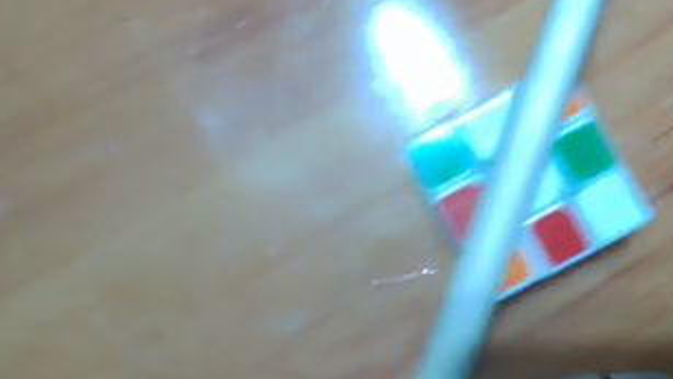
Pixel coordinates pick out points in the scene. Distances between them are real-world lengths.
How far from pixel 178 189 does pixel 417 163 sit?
0.101 m

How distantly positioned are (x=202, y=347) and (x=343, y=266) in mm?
56

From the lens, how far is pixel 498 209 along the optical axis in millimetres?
276

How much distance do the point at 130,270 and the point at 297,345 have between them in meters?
0.063

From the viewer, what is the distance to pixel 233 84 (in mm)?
351

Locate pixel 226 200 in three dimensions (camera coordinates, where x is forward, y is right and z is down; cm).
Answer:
(35.0, -3.8, 0.4)

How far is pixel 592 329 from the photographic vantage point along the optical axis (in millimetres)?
337

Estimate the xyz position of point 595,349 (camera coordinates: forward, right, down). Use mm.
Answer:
(336, 89, 55)

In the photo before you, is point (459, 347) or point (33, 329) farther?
point (33, 329)

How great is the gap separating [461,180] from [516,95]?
0.029 m

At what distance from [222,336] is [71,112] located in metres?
0.094

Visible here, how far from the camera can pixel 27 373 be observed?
13.98 inches

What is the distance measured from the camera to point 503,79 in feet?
1.120

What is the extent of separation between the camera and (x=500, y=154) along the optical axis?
0.282 meters

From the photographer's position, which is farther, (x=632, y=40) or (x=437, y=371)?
(x=632, y=40)

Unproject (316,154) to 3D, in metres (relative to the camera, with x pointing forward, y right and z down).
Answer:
(0.347, -0.007, -0.012)

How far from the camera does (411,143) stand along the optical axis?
28.9 centimetres

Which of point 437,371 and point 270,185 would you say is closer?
point 437,371

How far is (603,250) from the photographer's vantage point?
337 mm

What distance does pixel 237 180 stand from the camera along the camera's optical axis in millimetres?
350

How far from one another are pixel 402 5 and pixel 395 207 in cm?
7.0
